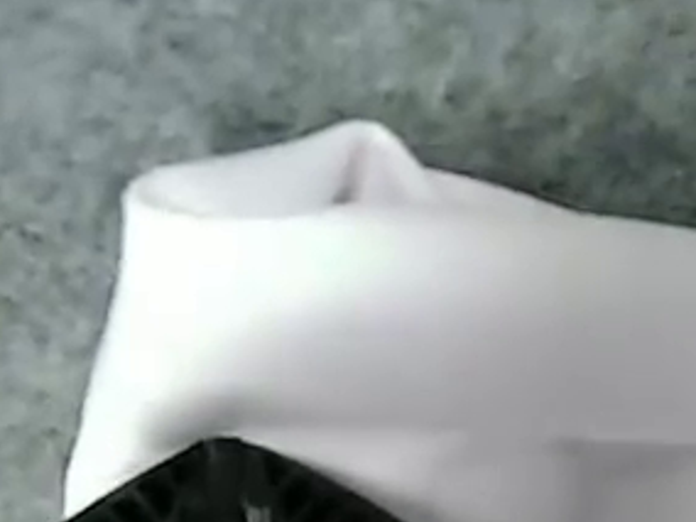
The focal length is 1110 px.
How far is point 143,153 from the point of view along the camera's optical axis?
0.12m

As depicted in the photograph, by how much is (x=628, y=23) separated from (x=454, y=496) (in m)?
0.05

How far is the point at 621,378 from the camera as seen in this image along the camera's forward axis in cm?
11.9

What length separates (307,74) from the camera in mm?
112

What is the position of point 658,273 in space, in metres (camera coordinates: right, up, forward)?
(0.031, -0.001, 0.115)

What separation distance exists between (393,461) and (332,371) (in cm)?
1.3

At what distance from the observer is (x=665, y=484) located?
0.12 metres

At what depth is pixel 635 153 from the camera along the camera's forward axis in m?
0.12

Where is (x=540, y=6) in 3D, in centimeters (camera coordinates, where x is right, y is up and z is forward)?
(1.9, 2.5, 11.0)

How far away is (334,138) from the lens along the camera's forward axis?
0.11m

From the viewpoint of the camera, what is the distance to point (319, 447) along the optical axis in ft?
0.40

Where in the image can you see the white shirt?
(640, 449)

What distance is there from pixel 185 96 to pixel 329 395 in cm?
3.5

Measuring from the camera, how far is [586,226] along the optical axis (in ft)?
0.38
